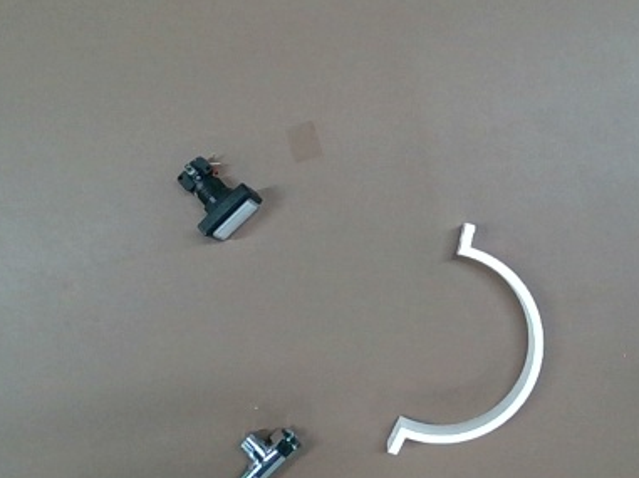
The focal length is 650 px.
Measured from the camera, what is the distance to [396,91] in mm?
534

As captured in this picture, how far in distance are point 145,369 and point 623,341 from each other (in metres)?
0.40

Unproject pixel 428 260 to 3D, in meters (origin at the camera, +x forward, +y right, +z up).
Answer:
(0.529, 0.090, -0.018)

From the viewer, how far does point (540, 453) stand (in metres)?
0.52

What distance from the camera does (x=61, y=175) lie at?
56.3 cm

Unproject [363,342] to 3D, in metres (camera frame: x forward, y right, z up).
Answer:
(0.534, 0.036, -0.086)

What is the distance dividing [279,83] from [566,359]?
1.071ft

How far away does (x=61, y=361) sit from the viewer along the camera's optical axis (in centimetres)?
56.1

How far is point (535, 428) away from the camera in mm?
518

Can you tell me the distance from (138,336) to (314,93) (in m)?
0.25

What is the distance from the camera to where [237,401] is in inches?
21.44

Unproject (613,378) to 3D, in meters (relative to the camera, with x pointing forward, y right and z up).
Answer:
(0.512, 0.241, -0.114)

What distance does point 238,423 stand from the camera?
21.42 inches

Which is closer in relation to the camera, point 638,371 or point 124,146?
point 638,371

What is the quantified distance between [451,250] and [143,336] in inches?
10.56

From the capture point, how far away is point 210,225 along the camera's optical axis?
0.52 metres

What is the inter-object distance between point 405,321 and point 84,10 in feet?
1.21

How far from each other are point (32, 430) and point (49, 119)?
26.5cm

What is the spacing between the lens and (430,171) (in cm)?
53.0

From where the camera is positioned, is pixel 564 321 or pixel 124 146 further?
pixel 124 146

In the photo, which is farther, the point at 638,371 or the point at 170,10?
the point at 170,10
